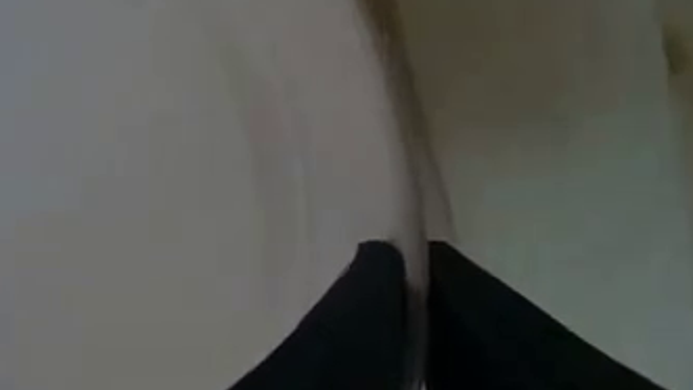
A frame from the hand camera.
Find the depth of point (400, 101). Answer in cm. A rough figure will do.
Approx. 14 centimeters
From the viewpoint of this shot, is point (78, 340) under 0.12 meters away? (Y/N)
N
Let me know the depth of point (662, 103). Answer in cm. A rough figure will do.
Approx. 13 centimeters
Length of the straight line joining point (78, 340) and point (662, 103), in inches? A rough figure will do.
Approx. 6 inches
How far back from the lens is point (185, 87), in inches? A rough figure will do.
Approx. 5 inches
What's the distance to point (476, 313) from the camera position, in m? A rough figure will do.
Approx. 0.08 meters
